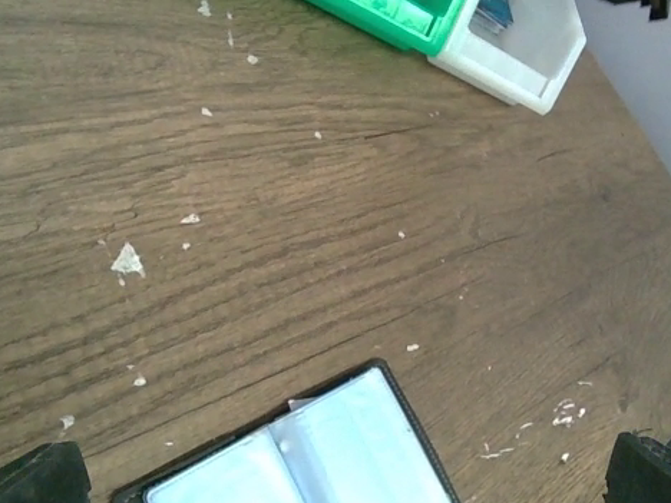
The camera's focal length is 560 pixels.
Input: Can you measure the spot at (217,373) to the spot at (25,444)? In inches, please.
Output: 3.3 inches
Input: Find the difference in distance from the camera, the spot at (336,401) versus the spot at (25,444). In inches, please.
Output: 2.6 inches
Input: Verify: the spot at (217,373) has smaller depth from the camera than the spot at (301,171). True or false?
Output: true
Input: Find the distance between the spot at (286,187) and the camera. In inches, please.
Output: 13.4 inches
